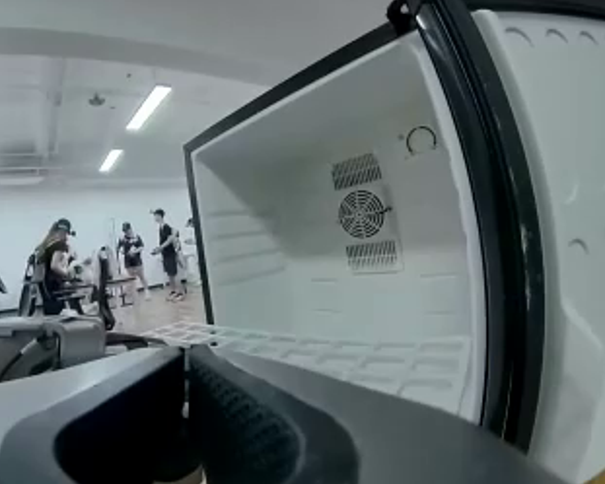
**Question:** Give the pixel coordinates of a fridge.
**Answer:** (362, 226)

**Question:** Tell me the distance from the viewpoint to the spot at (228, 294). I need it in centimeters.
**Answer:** 48.8

